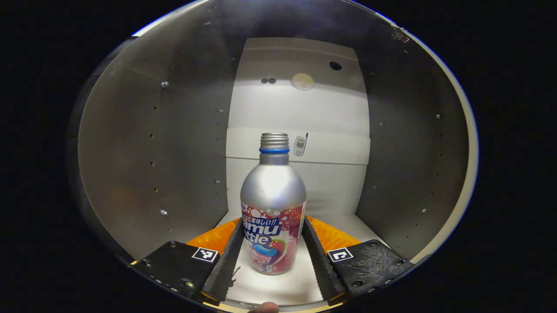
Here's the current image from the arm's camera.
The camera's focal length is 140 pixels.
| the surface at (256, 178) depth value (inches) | 4.1 |
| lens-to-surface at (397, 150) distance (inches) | 7.3 |
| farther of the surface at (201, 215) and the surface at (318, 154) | surface at (318, 154) |
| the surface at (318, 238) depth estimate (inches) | 3.6 |
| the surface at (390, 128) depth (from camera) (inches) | 8.0 |
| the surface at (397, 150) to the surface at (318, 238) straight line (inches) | 9.0 |
